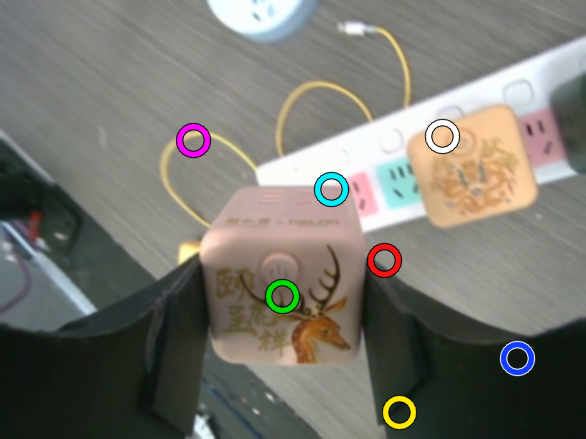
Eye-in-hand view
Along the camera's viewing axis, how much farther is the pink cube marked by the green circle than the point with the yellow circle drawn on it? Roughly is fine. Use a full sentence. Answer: The pink cube marked by the green circle is more remote from the camera than the point with the yellow circle drawn on it by 3 centimeters.
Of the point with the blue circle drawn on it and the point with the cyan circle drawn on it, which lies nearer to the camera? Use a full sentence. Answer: Of the point with the blue circle drawn on it and the point with the cyan circle drawn on it, the camera is closer to the point with the blue circle drawn on it.
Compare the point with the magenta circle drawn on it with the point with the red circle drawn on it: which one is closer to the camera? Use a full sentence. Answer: Comparing the point with the magenta circle drawn on it with the point with the red circle drawn on it, the nearer to the camera is the point with the red circle drawn on it.
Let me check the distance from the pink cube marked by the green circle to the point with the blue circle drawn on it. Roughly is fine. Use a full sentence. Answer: The 3D distance between the pink cube marked by the green circle and the point with the blue circle drawn on it comes to 8 centimeters.
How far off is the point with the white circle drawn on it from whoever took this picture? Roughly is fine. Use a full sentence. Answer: The range from the camera to the point with the white circle drawn on it is 19 centimeters.
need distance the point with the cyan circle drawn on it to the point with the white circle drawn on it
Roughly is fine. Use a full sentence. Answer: The real-world distance between the point with the cyan circle drawn on it and the point with the white circle drawn on it is approximately 8 centimeters.
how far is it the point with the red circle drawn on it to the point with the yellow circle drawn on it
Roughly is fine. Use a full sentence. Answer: The real-world distance between the point with the red circle drawn on it and the point with the yellow circle drawn on it is approximately 22 centimeters.
